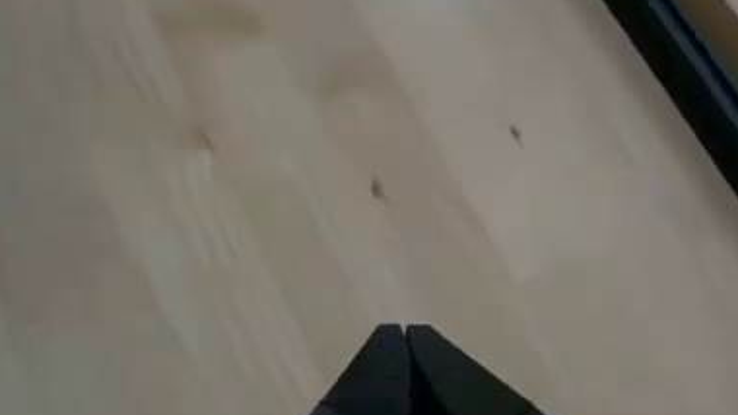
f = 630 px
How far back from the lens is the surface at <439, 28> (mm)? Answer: 293 mm
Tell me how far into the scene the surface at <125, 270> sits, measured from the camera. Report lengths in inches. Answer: 8.4 in
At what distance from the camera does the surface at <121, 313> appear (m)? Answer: 0.207 m
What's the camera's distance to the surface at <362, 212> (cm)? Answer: 24.5 cm
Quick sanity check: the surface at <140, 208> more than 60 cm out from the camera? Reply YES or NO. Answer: NO
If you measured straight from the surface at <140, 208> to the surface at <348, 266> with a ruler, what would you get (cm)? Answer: 7.8 cm
